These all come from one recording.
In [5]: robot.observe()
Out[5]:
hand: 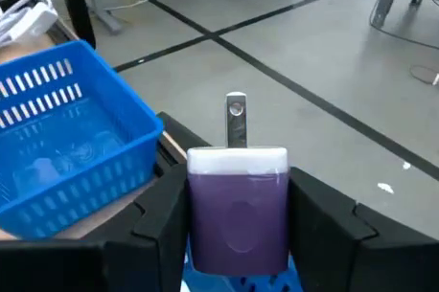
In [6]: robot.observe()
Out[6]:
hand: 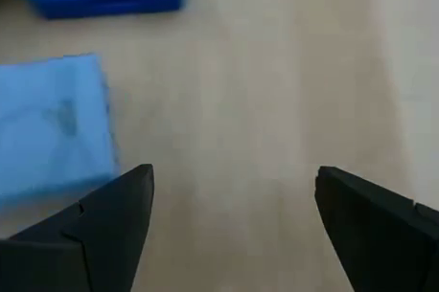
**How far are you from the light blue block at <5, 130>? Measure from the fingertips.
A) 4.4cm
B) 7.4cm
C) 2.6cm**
B) 7.4cm

